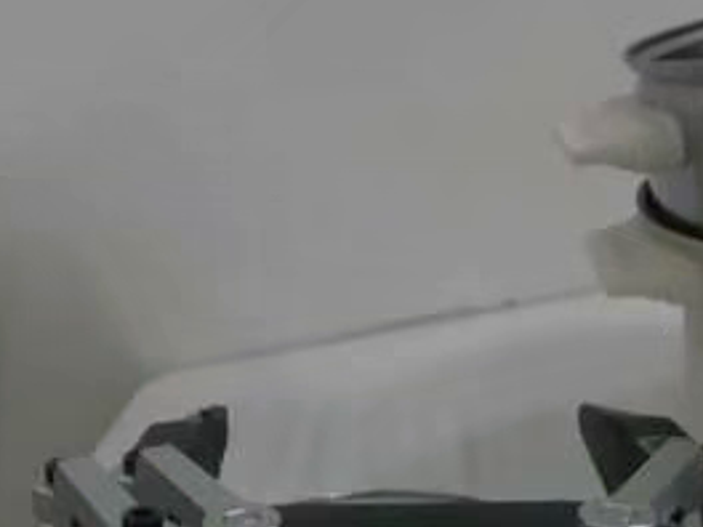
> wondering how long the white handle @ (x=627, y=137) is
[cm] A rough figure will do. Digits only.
5
